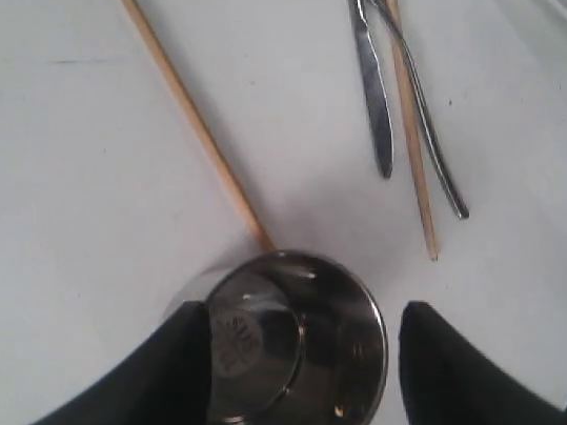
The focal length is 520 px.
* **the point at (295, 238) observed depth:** 0.287 m
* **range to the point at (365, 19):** 0.332 m
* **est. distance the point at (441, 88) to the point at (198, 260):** 0.204 m
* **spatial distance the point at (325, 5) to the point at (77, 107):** 0.164 m
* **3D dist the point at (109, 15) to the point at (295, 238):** 0.152 m
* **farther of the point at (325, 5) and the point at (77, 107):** the point at (325, 5)
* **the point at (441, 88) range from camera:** 0.349 m
